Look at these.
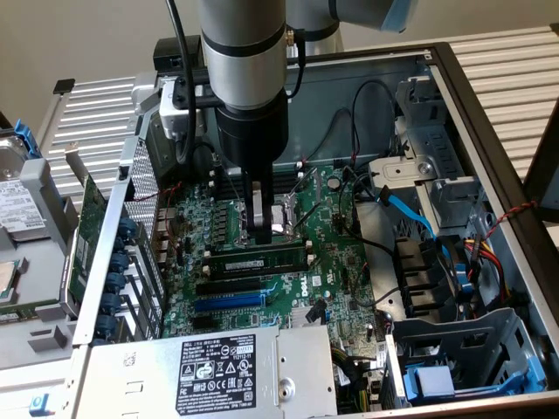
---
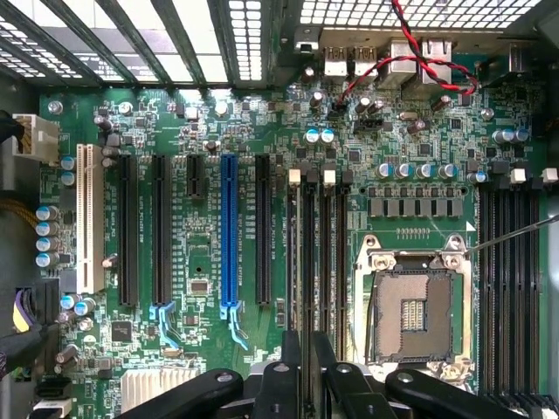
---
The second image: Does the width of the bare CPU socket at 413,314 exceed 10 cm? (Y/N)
N
